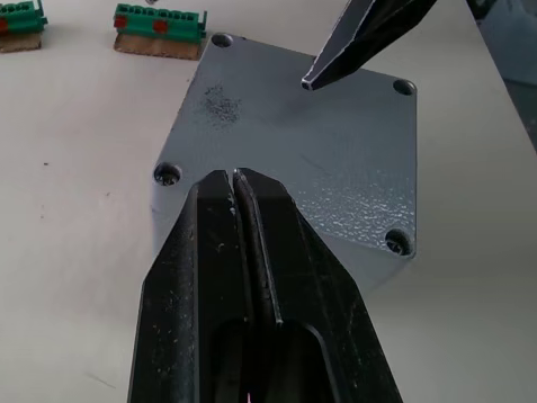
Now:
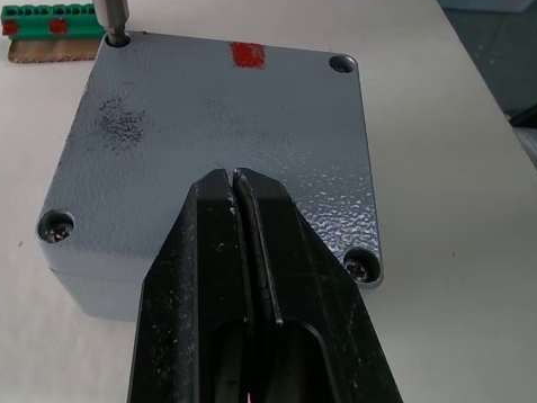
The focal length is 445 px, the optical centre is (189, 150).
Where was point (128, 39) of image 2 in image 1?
[230, 42]
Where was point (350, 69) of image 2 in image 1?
[410, 92]
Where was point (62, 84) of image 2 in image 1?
[156, 75]
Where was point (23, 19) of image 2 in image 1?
[132, 16]
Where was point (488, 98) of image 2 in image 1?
[530, 145]
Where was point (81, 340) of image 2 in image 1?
hidden
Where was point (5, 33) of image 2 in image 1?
[115, 25]
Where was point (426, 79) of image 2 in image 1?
[474, 120]
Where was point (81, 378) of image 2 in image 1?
hidden
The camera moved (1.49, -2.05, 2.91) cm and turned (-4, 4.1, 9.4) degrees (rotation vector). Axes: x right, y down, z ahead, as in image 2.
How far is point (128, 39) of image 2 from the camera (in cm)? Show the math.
In image 1: (230, 42)
Lens distortion: small
With the camera's turn undone = (230, 42) rotated by (4, -4.1, -9.4) degrees = (178, 6)
Disparity in x = 178 - 128 = 50 px
Pixels from centre = 178 - 189 = -11 px
Depth = (focal length · move right - pixels from centre · move ahead) / disparity = (445 · 1.49 - (-11) · 2.91) / 50 = (663.05 - (-32.01)) / 50 = 695.06 / 50 = 13.9 cm
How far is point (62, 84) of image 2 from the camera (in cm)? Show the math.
In image 1: (156, 75)
Lens distortion: small
With the camera's turn undone = (156, 75) rotated by (4, -4.1, -9.4) degrees = (108, 51)
Disparity in x = 108 - 62 = 46 px
Pixels from centre = 108 - 189 = -81 px
Depth = (focal length · move right - pixels from centre · move ahead) / disparity = (445 · 1.49 - (-81) · 2.91) / 46 = (663.05 - (-235.71)) / 46 = 898.76 / 46 = 19.5 cm
